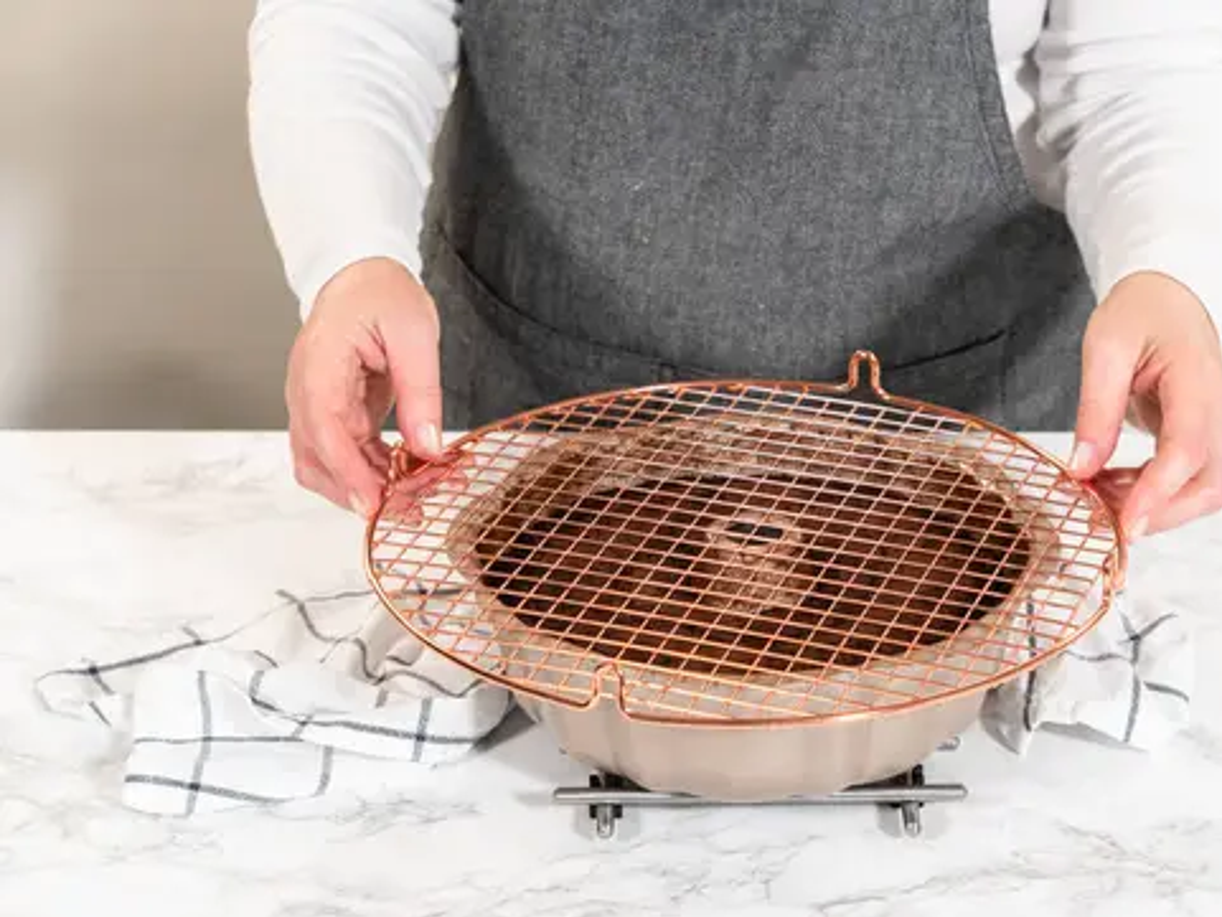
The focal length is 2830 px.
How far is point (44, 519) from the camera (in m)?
1.448
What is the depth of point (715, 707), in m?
1.118
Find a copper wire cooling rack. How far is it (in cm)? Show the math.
Position in the image: (743, 552)
Edges: (372, 547), (1124, 552)
Size in the image = √((1124 - 372)² + (552 - 547)²) = 752 px
Real size ≈ 32.2 cm
Depth = focal length · real size / size in the image = 2830 · 32.2 / 752 = 121.2 cm
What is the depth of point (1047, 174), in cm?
155.3
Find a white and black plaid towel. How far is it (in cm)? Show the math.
Position in the image: (435, 712)
Edges: (49, 702), (1187, 682)
Size in the image = √((1187 - 49)² + (702 - 682)²) = 1138 px
Real size ≈ 50.8 cm
Depth = focal length · real size / size in the image = 2830 · 50.8 / 1138 = 126.3 cm
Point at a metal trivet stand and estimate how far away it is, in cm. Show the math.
Position in the image: (872, 793)
Edges: (552, 798), (964, 793)
Size in the image = √((964 - 552)² + (798 - 793)²) = 412 px
Real size ≈ 17.8 cm
Depth = focal length · real size / size in the image = 2830 · 17.8 / 412 = 122.3 cm
